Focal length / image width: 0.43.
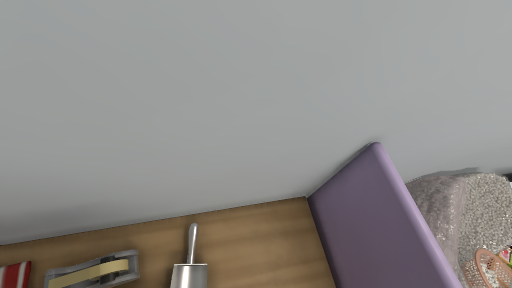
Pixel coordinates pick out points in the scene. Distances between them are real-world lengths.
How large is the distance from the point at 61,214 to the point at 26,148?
236 mm

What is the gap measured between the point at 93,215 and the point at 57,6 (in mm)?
436

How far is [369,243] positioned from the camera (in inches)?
18.10

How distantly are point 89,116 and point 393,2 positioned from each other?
29.9 cm

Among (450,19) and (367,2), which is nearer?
(367,2)

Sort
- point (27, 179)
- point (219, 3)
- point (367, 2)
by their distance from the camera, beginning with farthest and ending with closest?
1. point (27, 179)
2. point (367, 2)
3. point (219, 3)

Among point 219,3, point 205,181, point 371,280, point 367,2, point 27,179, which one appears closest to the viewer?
point 219,3

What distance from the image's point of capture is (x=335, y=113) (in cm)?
32.7

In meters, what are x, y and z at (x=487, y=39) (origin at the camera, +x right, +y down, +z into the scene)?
(0.262, -0.118, 0.262)

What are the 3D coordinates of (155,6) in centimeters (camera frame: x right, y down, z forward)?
(-6.8, -9.4, 15.7)

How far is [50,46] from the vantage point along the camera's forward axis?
16.5 centimetres

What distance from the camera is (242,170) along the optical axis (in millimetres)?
428

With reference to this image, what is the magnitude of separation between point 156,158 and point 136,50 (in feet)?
0.586

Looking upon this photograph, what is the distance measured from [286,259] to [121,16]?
1.938 ft

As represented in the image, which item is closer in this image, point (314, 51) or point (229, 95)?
point (314, 51)

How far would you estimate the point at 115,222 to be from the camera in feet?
1.721

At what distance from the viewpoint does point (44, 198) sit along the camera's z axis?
0.355 m

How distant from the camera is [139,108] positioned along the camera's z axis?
23.6 cm

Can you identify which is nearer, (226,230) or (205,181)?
(205,181)

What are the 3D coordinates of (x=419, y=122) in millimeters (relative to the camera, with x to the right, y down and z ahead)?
(295, -39, 416)

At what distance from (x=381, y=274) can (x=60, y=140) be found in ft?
1.794

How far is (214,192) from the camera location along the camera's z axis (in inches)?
19.56

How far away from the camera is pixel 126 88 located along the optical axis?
0.211 metres
